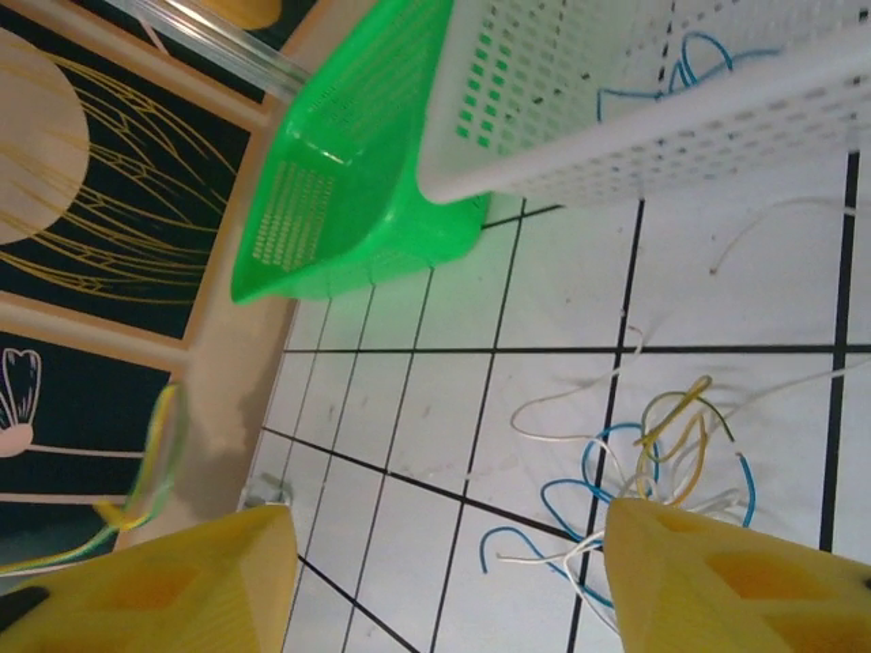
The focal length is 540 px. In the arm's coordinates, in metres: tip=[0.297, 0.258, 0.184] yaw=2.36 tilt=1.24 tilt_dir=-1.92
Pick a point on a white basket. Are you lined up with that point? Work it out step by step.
White basket: pixel (527, 67)
Spot straight below the gripper: (841, 596)
Gap right in the picture ≈ -0.035 m
Gap up in the picture ≈ 0.291 m
Picture right, in the arm's axes = (cos(yaw), sin(yaw)) = (cos(2.36), sin(2.36)) = (-0.710, 0.704)
Picture up, in the arm's axes = (-sin(yaw), cos(yaw)) = (-0.704, -0.710)
Move = gap right × picture right + gap up × picture up = -0.035 × (-0.710, 0.704) + 0.291 × (-0.704, -0.710) = (-0.180, -0.231) m
Goal = tip + move = (0.297, 0.258) + (-0.180, -0.231) = (0.117, 0.027) m
Distance to move = √((-0.180)² + (-0.231)²) = 0.293 m
Lined up (within 0.02 m)? 0.293 ≥ 0.02, so no
